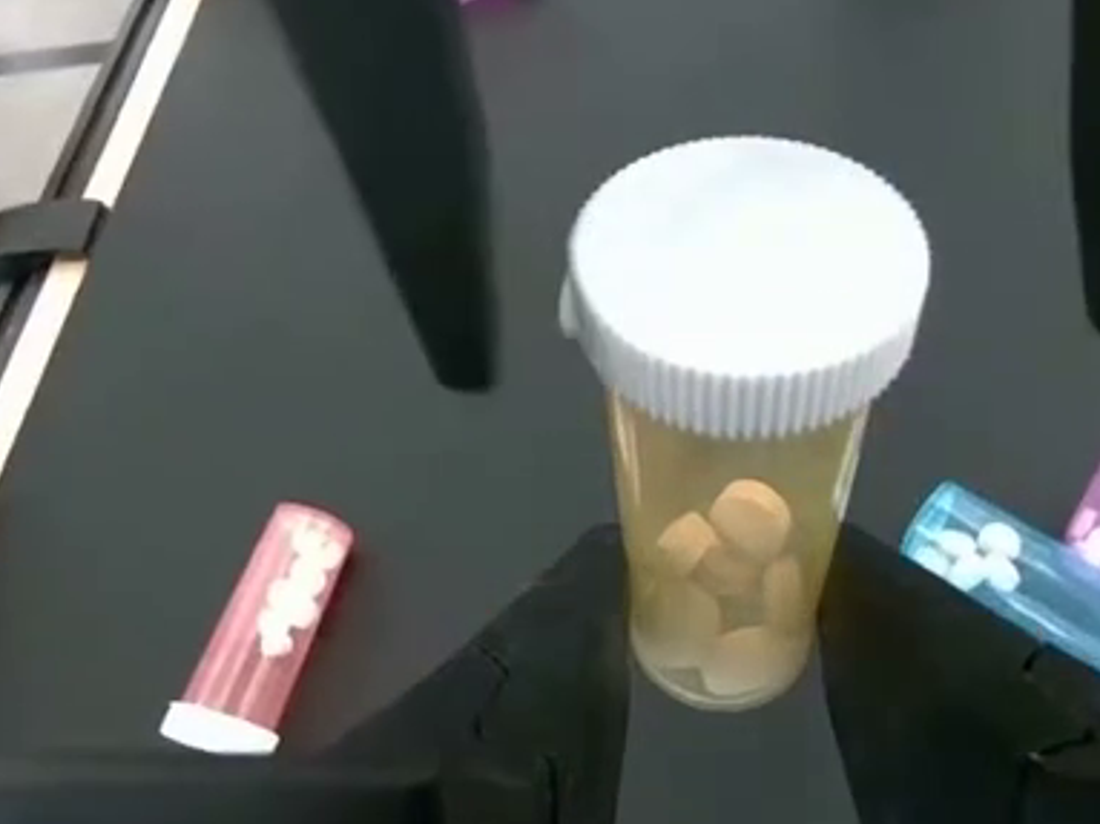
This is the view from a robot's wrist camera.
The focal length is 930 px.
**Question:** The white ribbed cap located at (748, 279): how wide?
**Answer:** 2.7 centimeters.

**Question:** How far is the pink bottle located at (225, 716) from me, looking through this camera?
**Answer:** 22.2 centimeters.

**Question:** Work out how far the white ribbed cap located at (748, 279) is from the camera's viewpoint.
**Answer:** 7.1 centimeters.

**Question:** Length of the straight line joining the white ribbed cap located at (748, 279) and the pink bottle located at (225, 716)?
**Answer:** 20.3 centimeters.

